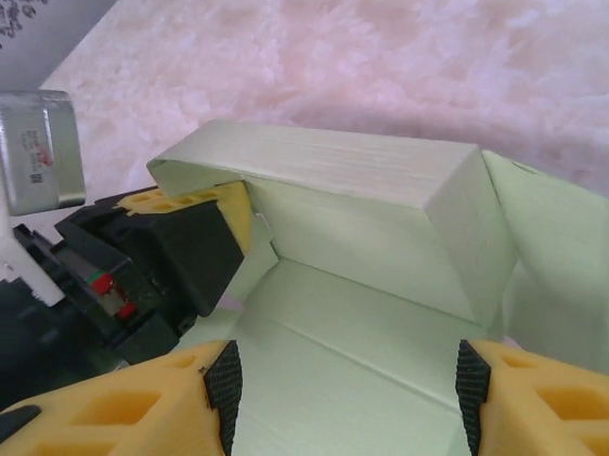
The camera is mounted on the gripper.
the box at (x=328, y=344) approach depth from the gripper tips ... 10.4 cm
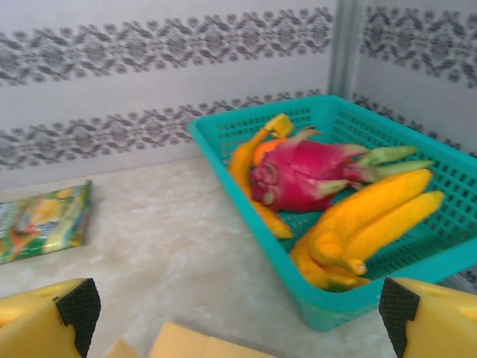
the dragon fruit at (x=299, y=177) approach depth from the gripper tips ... 24.7 cm
